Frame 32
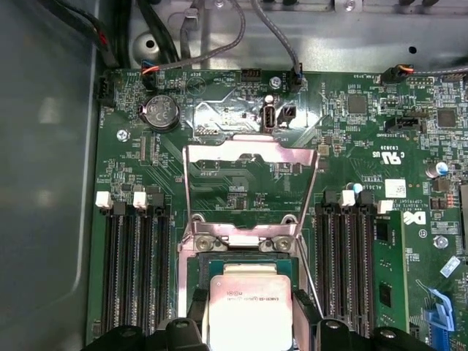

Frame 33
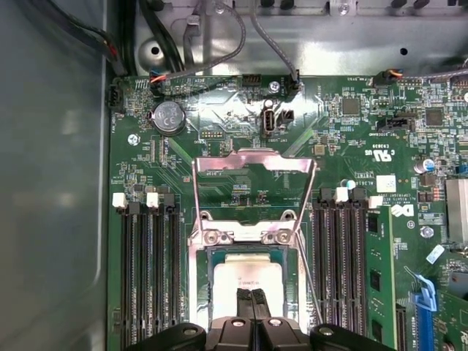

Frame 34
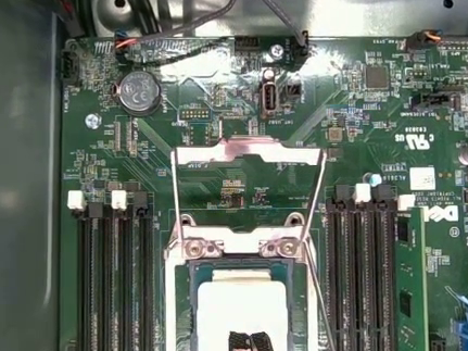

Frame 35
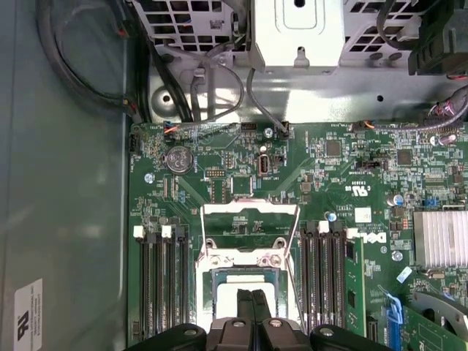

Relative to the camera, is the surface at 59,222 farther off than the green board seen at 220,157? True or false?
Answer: false
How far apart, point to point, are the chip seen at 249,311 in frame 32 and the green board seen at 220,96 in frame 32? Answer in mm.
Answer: Estimated: 125 mm.
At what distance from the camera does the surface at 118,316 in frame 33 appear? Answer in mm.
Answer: I'd say 183 mm.
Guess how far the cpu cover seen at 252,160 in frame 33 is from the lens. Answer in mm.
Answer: I'd say 139 mm.
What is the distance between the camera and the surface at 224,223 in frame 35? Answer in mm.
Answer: 227 mm or so.
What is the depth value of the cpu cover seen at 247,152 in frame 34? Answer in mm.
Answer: The camera is 166 mm from the cpu cover seen at 247,152 in frame 34.
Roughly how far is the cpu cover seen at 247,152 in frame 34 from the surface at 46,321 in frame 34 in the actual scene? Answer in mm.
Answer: About 128 mm, straight-line.
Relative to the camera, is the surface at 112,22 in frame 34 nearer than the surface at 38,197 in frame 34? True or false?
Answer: false
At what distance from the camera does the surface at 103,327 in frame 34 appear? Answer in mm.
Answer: The camera is 210 mm from the surface at 103,327 in frame 34.
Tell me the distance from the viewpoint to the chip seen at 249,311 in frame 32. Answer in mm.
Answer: Estimated at 137 mm.
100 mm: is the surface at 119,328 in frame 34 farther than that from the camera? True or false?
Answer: true
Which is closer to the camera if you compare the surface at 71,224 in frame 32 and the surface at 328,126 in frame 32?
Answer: The surface at 71,224 in frame 32 is the nearer one.
